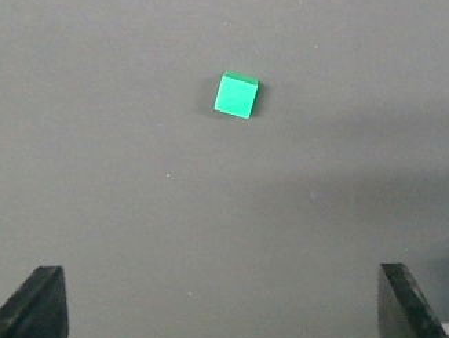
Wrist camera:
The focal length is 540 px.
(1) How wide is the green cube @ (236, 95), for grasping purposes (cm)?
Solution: approx. 3.6 centimetres
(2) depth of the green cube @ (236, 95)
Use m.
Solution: approx. 0.533 metres
